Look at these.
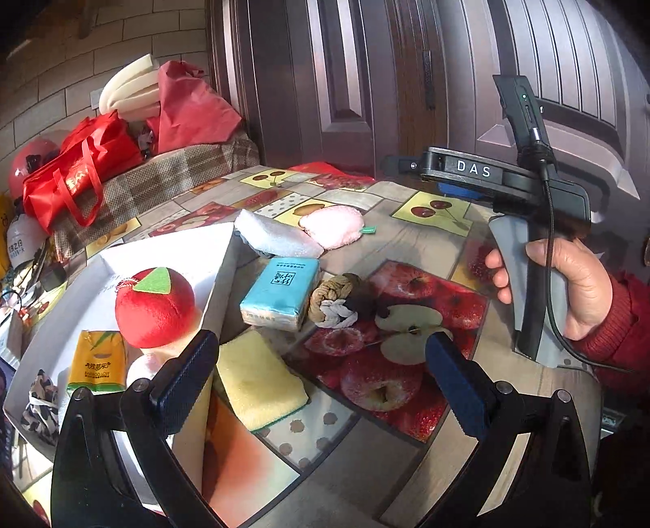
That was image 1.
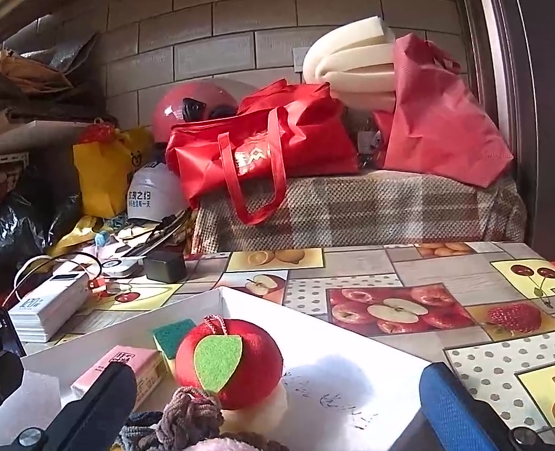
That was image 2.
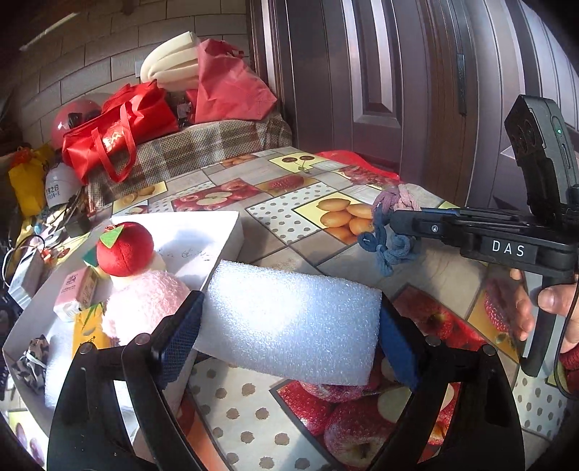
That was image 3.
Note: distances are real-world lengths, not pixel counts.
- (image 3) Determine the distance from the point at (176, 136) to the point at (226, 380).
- Estimated: 679 millimeters.
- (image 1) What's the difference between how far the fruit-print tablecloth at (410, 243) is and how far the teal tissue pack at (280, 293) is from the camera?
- That's about 95 millimeters.
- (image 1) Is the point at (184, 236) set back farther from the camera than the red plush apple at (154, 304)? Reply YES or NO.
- YES
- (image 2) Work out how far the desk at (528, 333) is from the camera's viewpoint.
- I'd estimate 265 millimeters.
